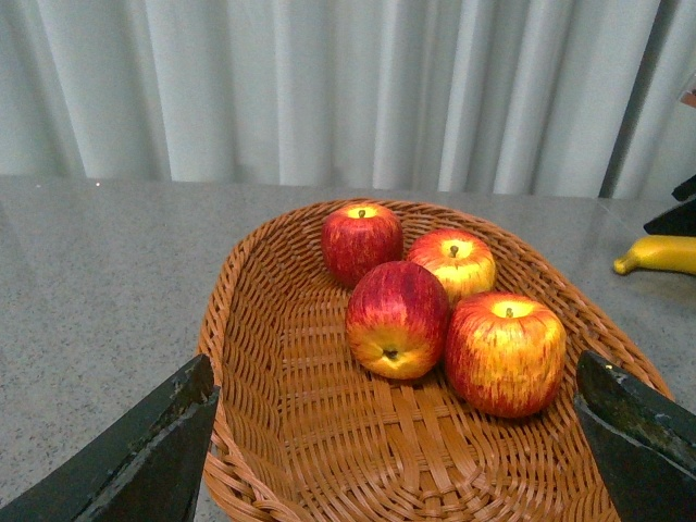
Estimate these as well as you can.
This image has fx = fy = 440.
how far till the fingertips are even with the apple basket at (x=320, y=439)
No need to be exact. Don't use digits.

nine centimetres

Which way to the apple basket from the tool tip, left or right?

left

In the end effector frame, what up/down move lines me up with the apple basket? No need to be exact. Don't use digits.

down by fourteen centimetres

